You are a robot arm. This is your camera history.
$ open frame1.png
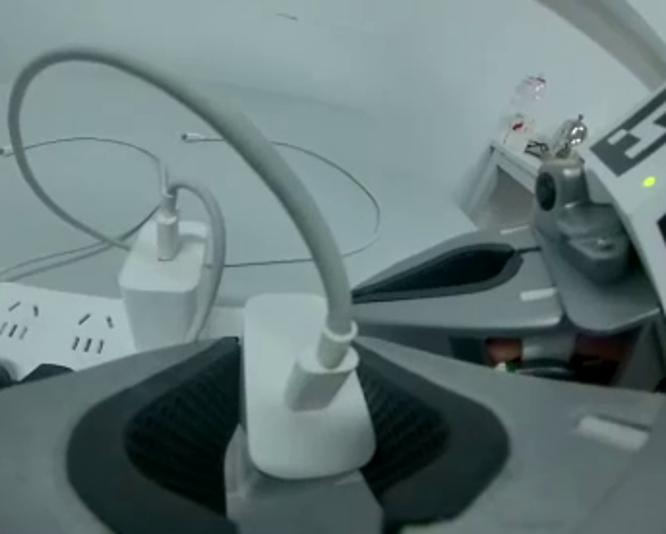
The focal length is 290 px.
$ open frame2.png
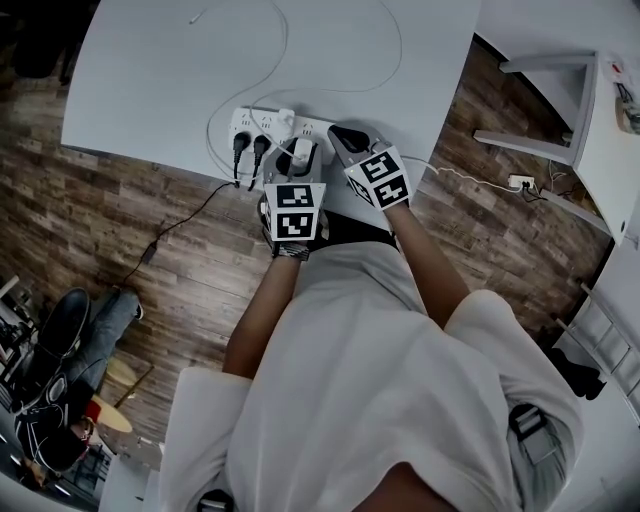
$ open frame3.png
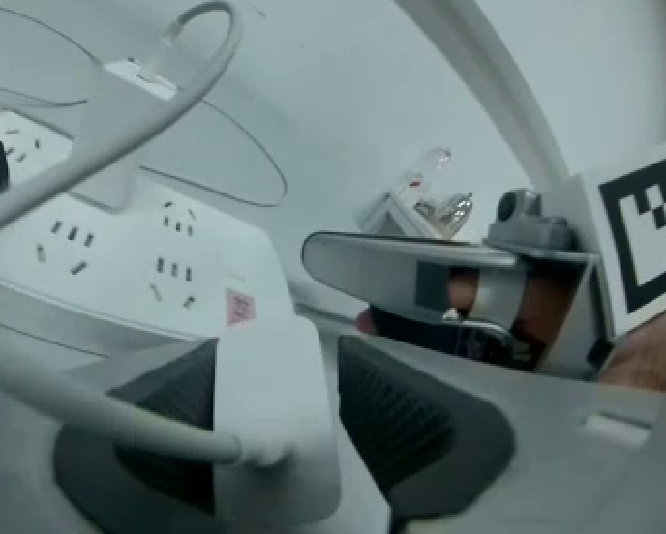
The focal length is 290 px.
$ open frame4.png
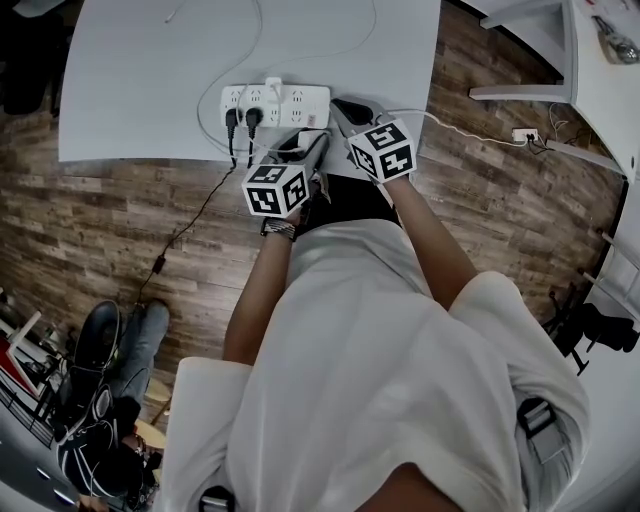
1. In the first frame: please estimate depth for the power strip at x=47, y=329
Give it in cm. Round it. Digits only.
11
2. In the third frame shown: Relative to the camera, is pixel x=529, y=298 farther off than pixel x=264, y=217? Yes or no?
no
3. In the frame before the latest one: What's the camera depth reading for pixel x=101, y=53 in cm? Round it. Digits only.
24
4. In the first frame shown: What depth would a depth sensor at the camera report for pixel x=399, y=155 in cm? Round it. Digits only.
57
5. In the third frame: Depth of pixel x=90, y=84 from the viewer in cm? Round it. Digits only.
19
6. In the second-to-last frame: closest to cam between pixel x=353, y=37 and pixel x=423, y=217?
pixel x=353, y=37
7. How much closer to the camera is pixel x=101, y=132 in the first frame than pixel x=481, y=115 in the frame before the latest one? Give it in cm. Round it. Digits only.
88
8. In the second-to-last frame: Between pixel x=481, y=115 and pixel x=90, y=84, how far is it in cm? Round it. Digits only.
148
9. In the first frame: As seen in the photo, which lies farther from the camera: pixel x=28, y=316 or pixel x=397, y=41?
pixel x=397, y=41
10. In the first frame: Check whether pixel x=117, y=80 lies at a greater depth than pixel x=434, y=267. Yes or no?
yes
